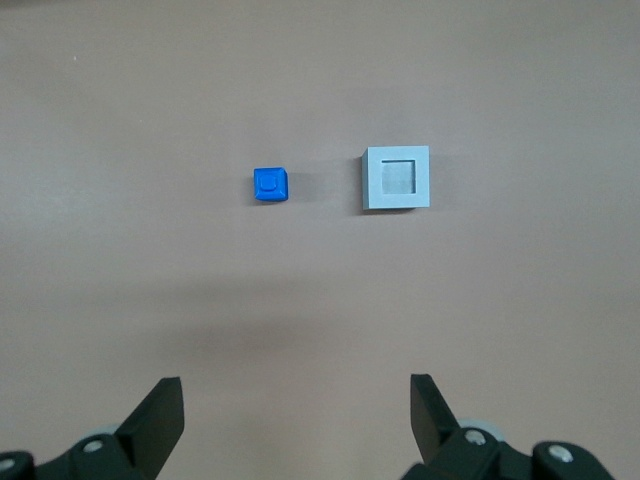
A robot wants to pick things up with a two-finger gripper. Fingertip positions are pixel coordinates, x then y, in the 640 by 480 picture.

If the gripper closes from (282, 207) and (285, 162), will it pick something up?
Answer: Yes

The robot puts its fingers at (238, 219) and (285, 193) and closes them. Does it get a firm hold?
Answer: No

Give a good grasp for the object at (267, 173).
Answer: [[250, 185], [293, 184]]

